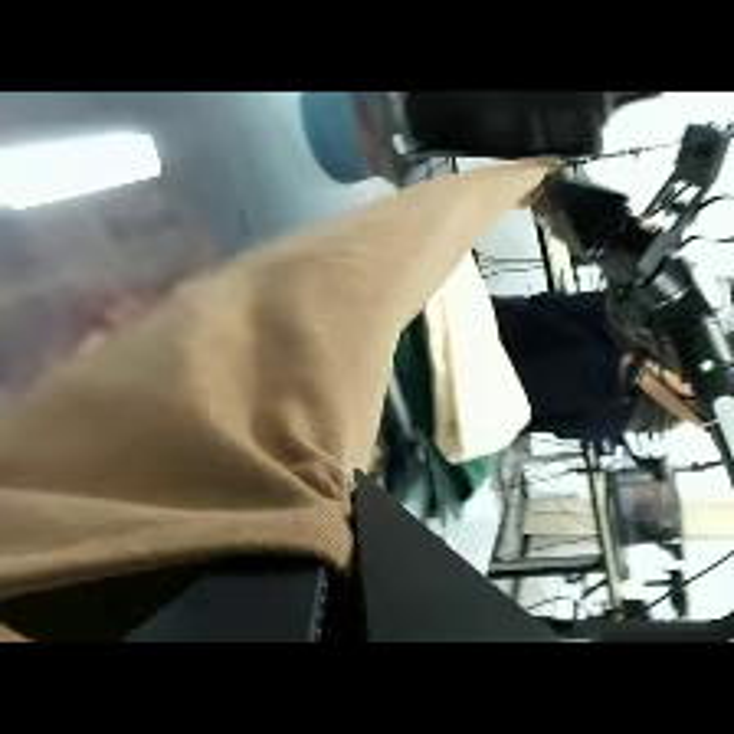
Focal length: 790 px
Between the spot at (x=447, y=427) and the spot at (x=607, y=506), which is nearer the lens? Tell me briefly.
Closer: the spot at (x=447, y=427)

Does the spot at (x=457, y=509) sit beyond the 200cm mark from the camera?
no

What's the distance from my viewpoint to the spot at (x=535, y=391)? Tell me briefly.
Estimated at 175.6cm.

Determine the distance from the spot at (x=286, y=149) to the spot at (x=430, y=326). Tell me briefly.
About 27.7cm.

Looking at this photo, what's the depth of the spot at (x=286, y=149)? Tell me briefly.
Maybe 73.9cm.

